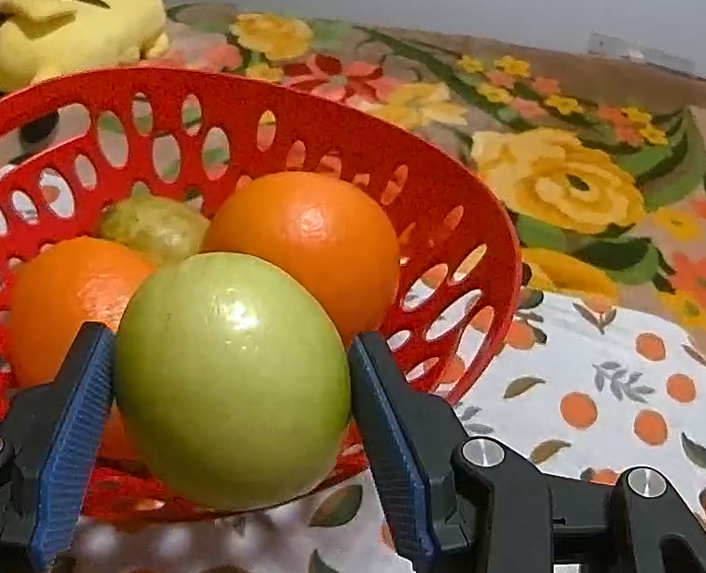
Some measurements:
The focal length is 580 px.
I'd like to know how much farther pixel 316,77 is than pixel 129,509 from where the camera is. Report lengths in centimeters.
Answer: About 95.5 centimeters
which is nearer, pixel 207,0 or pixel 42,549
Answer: Pixel 42,549
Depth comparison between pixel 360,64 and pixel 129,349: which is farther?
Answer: Pixel 360,64
